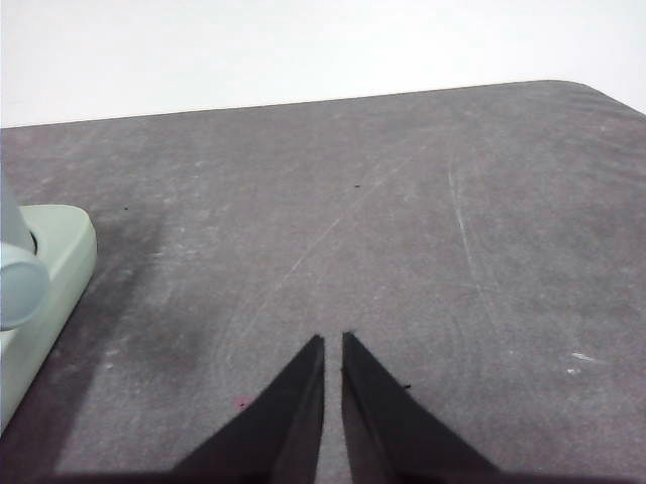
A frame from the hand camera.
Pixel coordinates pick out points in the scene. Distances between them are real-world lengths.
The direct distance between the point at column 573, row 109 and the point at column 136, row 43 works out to 60.2 centimetres.
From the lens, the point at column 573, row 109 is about 61.0 centimetres away.
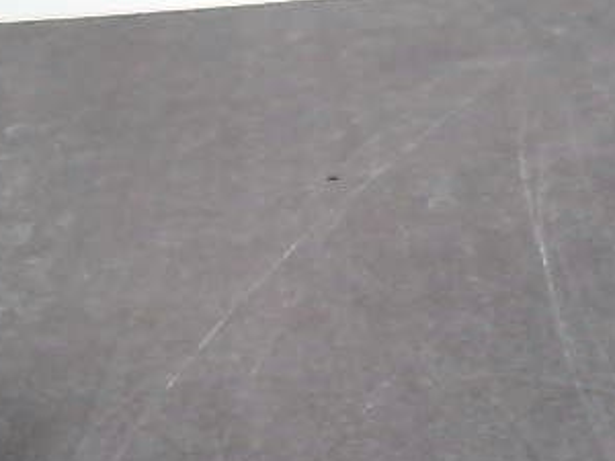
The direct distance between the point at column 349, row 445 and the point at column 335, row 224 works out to 14.3 centimetres.
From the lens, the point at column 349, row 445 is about 29.8 centimetres away.
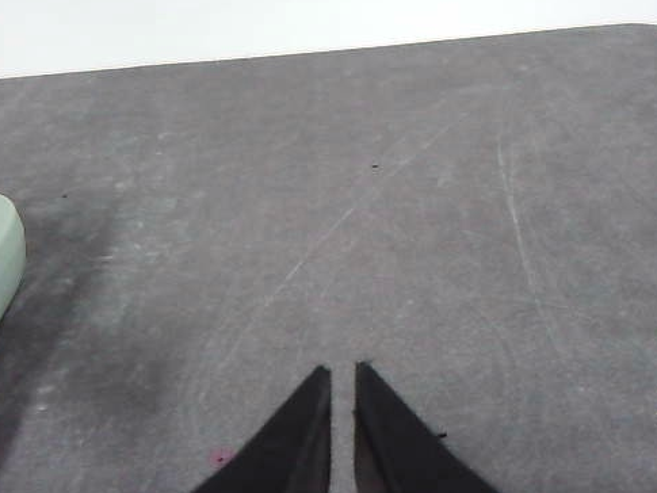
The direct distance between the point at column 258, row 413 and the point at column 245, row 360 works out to 3.4 centimetres.
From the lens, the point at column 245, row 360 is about 29.7 centimetres away.
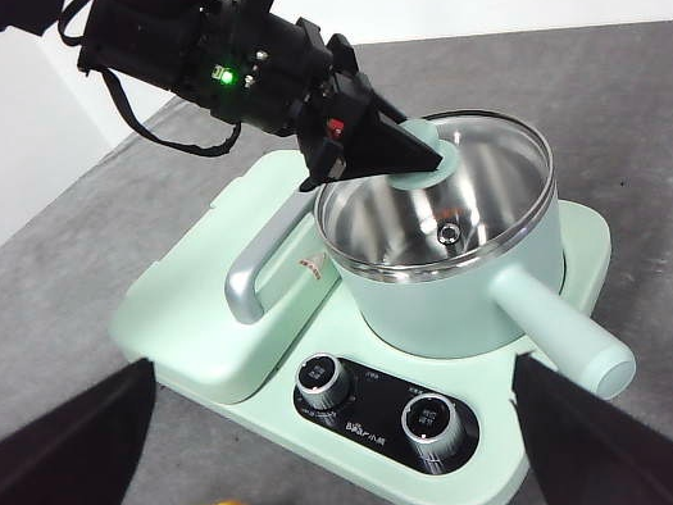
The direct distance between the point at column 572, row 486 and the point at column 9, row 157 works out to 158.5 centimetres.
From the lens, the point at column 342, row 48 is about 33.8 centimetres away.
